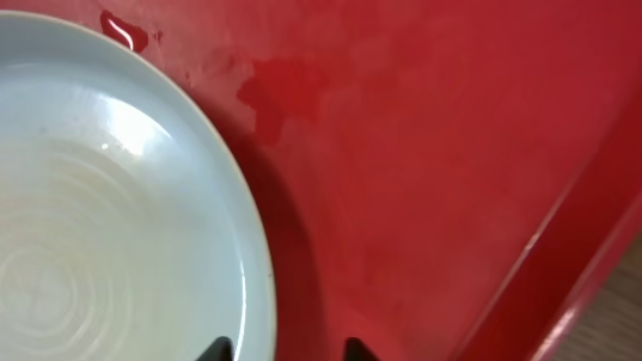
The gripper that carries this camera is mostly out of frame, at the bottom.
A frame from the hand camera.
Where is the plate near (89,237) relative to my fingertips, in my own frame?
Move the gripper 6.7 centimeters to the left, 1.0 centimeters up and 4.2 centimeters forward.

